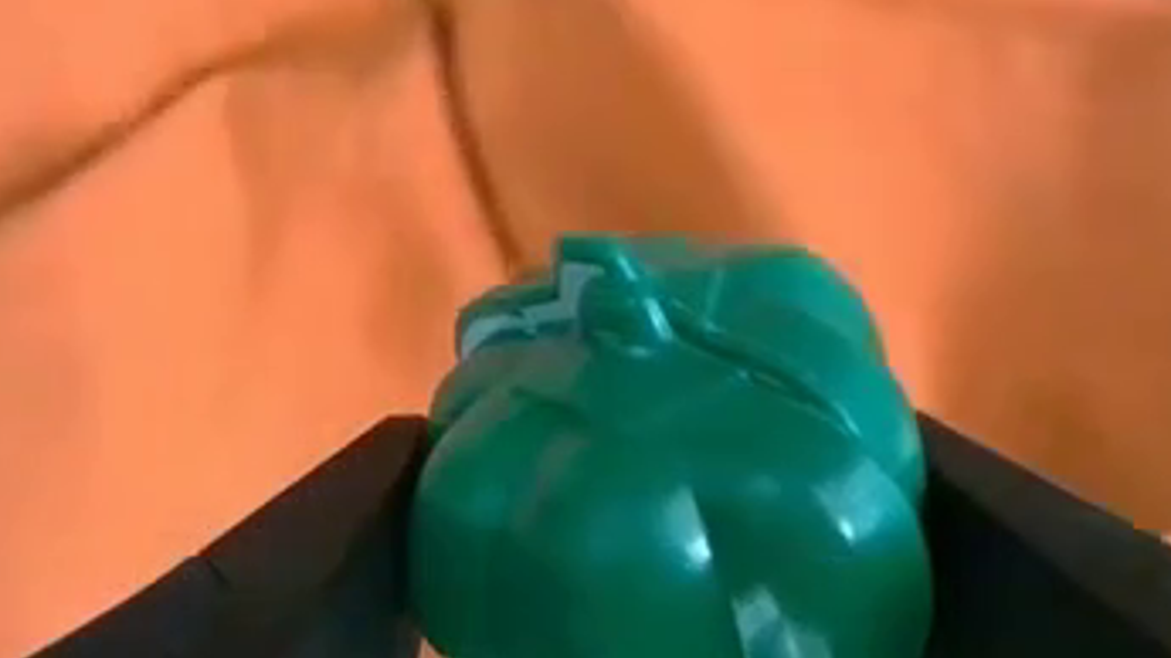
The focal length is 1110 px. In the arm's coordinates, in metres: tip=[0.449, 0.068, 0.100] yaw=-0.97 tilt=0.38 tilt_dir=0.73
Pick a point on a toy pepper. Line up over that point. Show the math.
Toy pepper: pixel (673, 530)
Where the gripper would land: (667, 458)
Error right in the image ≈ -0.001 m
Error up in the image ≈ 0.000 m
Image right, in the arm's axes = (cos(yaw), sin(yaw)) = (cos(-0.97), sin(-0.97)) = (0.565, -0.825)
Image up, in the arm's axes = (-sin(yaw), cos(yaw)) = (0.825, 0.565)
Move = error right × image right + error up × image up = -0.001 × (0.565, -0.825) + 0.000 × (0.825, 0.565) = (-0.001, 0.001) m
Target = tip + move = (0.449, 0.068) + (-0.001, 0.001) = (0.448, 0.069) m
Distance to move = √((-0.001)² + 0.001²) = 0.001 m
Already lined up (within 0.02 m)? 0.001 < 0.02, so yes
